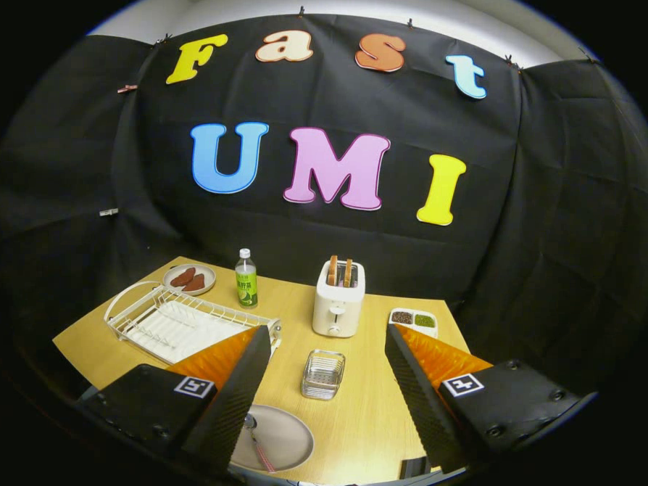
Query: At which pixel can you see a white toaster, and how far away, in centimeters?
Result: (339, 299), 52.1 cm
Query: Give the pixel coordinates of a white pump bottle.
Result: Not in the image
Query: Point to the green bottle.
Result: (246, 278)
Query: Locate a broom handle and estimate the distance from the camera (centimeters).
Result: Not in this picture
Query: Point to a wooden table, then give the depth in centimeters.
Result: (363, 405), 34.6 cm
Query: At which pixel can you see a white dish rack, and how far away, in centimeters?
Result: (181, 321), 50.9 cm
